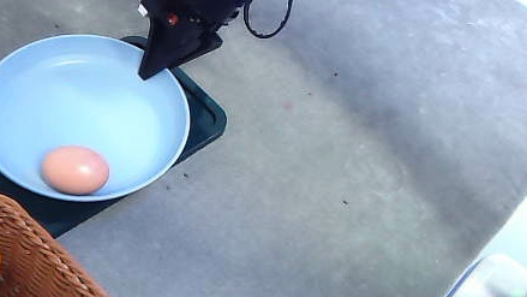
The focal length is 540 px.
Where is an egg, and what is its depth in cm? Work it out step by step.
Pixel: (75, 170)
Endpoints: (41, 170), (108, 170)
Size in the image = 108 − 41 = 67 px
Physical size ≈ 5.9 cm
Distance = focal length × physical size / size in the image = 540 × 5.9 / 67 = 47.6 cm
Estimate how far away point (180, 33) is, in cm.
54.0
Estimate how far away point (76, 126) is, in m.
0.552
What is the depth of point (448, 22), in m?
0.770
